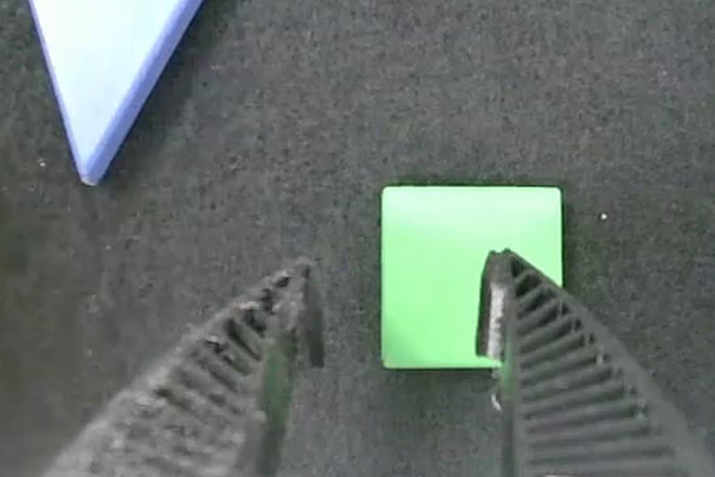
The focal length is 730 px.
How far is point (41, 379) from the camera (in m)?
0.148
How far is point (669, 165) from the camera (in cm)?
15.3
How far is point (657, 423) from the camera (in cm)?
9.3
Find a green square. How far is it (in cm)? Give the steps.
Location: (459, 271)
Opposite edges: (471, 186), (471, 368)
Size in pixels = 368 - 186 = 182 px
Physical size ≈ 3.6 cm
Distance from the camera = focal length × physical size / size in pixels = 730 × 3.6 / 182 = 14.4 cm
